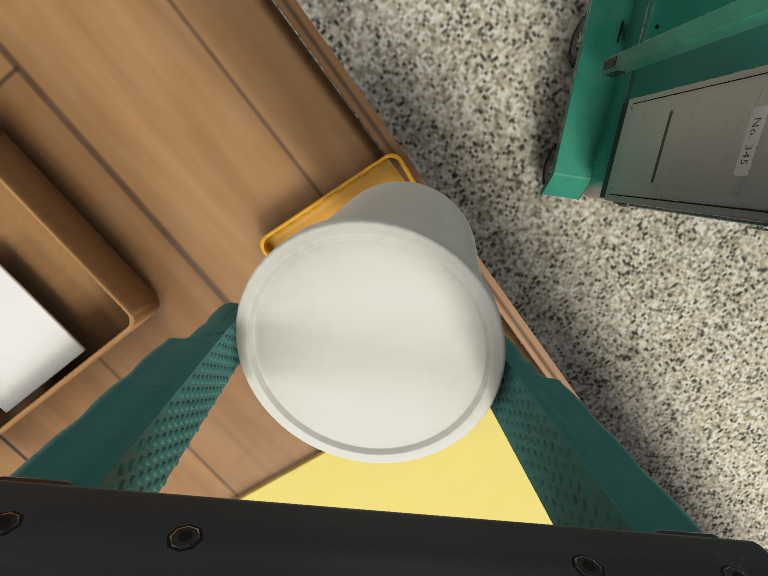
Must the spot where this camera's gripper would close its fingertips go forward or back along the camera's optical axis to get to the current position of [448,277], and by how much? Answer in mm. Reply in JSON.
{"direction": "back", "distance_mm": 45}

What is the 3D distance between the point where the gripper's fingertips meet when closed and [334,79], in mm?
227

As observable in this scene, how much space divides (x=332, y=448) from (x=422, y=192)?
0.457ft

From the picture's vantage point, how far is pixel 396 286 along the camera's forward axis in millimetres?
166

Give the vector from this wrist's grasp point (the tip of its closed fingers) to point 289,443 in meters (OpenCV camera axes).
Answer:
(-0.079, 0.119, 0.220)

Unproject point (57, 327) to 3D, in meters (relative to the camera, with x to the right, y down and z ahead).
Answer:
(-0.258, 0.031, 0.364)

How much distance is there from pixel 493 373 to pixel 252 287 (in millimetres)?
95

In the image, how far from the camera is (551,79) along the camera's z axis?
3.655 ft

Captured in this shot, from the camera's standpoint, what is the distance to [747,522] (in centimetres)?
146.2

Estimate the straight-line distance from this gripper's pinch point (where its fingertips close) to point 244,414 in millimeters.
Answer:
257

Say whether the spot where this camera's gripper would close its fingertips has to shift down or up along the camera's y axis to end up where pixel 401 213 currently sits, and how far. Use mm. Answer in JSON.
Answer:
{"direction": "up", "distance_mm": 56}

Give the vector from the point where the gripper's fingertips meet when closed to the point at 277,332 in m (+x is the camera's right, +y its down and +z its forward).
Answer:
(-0.033, -0.008, -0.027)

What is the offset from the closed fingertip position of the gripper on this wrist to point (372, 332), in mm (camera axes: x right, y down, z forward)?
(4, -8, -33)

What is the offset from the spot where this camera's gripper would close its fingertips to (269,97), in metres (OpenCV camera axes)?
(-0.080, -0.171, 0.147)

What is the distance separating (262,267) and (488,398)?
9.8 centimetres

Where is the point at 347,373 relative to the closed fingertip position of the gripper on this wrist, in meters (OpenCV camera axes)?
(-0.006, 0.009, -0.025)

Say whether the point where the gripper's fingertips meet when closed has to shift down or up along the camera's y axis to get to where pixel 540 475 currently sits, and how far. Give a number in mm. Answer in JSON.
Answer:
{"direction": "down", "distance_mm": 31}

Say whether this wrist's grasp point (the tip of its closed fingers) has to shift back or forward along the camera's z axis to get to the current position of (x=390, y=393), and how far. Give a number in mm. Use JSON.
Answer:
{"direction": "back", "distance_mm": 24}

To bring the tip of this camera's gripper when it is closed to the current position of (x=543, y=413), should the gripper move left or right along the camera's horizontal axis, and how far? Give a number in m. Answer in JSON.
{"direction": "right", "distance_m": 0.057}

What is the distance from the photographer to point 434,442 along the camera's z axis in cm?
18.6
